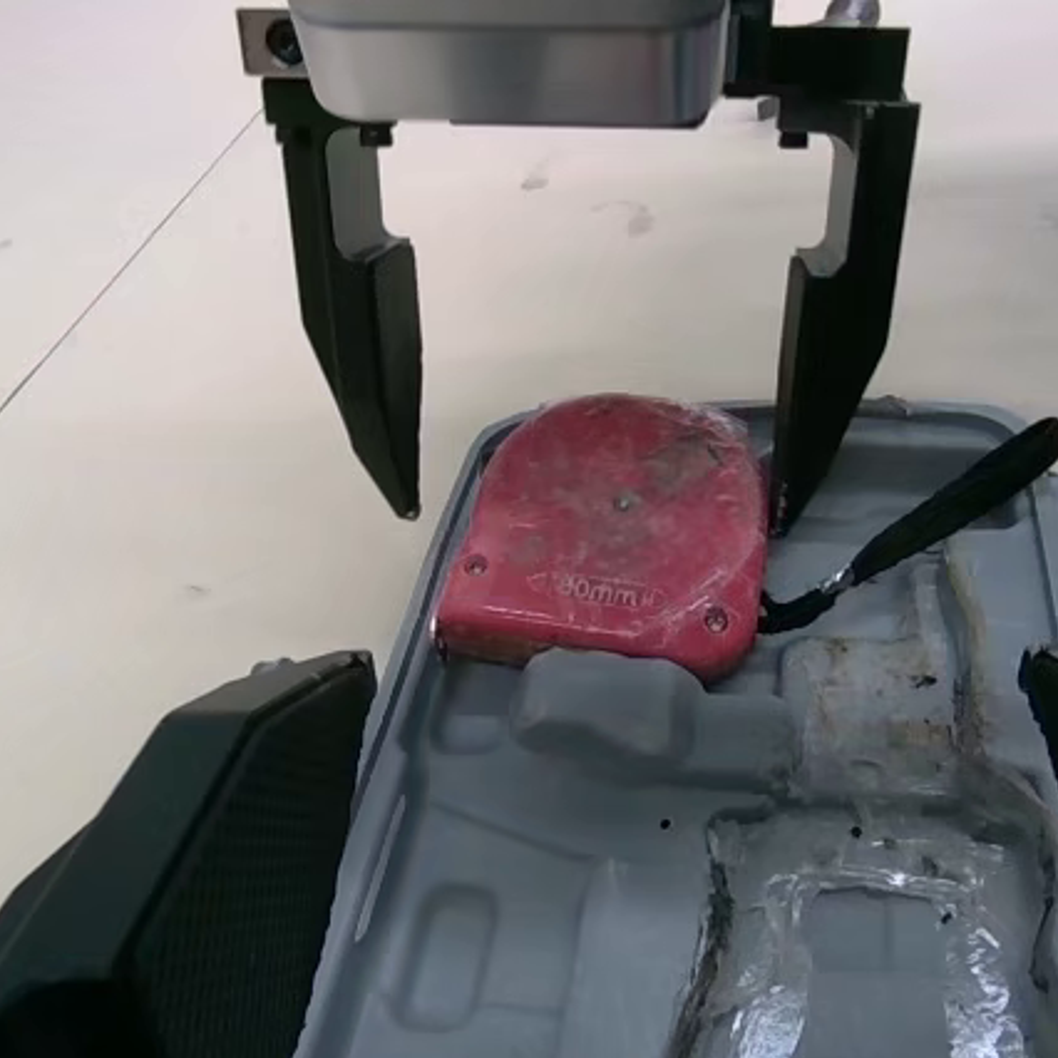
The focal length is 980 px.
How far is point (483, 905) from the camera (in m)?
0.166
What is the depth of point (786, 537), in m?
0.210
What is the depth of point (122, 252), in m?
0.347
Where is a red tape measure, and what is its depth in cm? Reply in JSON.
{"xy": [607, 535], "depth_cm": 18.8}
